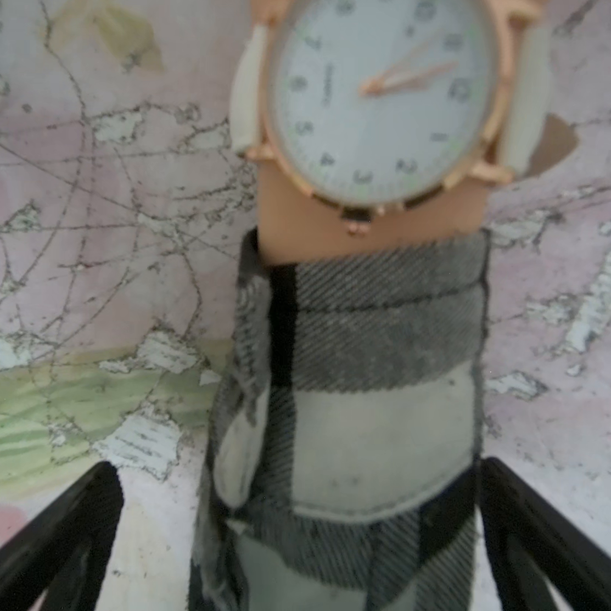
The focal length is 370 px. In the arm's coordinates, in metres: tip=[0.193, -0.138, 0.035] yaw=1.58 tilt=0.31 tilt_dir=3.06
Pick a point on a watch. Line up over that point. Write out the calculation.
Watch: at (382, 84)
Spot straight below the gripper: (297, 434)
Offset right in the image ≈ 0.013 m
Offset up in the image ≈ 0.083 m
Image right, in the arm's axes = (cos(yaw), sin(yaw)) = (cos(1.58), sin(1.58)) = (-0.009, 1.000)
Image up, in the arm's axes = (-sin(yaw), cos(yaw)) = (-1.000, -0.009)
Move = offset right × image right + offset up × image up = 0.013 × (-0.009, 1.000) + 0.083 × (-1.000, -0.009) = (-0.083, 0.012) m
New position = tip + move = (0.193, -0.138) + (-0.083, 0.012) = (0.110, -0.126) m
Distance to move = √((-0.083)² + 0.012²) = 0.084 m
Lined up already (within 0.02 m)? 0.084 ≥ 0.02, so no
